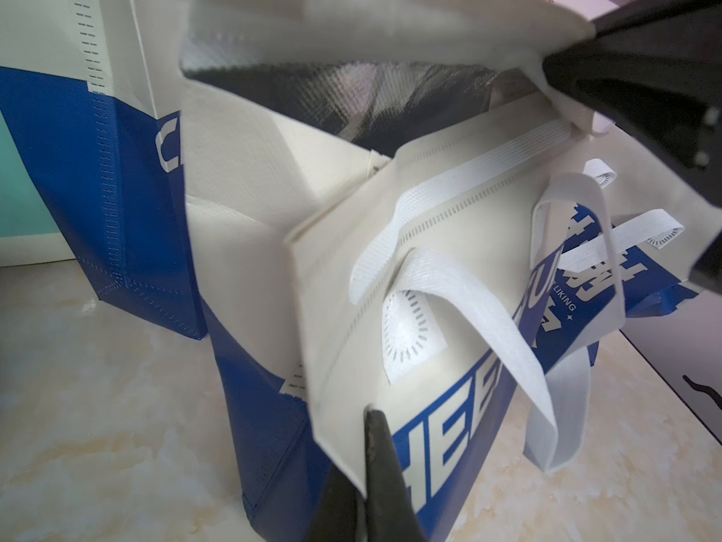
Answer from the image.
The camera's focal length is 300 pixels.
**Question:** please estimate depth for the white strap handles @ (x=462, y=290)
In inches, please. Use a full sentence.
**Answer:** The camera sees the white strap handles @ (x=462, y=290) at a depth of 3.9 in.

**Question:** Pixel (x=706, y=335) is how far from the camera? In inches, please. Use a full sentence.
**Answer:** From where the picture was taken, pixel (x=706, y=335) is about 20.3 in away.

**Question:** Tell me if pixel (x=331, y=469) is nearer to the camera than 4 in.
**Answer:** Yes

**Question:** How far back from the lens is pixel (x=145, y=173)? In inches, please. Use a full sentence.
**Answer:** The estimated depth of pixel (x=145, y=173) from the camera is 7.4 in.

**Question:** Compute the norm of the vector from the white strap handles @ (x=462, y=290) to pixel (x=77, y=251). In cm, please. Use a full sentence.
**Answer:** As the crow flies, the white strap handles @ (x=462, y=290) to pixel (x=77, y=251) is 29.5 cm.

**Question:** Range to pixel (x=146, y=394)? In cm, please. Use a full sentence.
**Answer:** Pixel (x=146, y=394) sits 25.2 cm from the camera.

